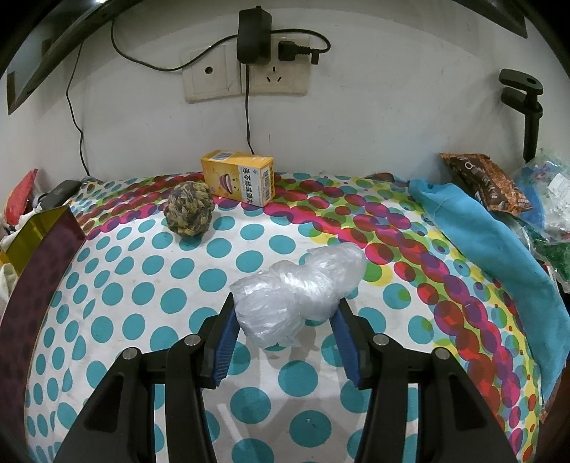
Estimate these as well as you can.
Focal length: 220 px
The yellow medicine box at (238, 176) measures 6 centimetres across.
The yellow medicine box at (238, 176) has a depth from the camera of 23 centimetres.
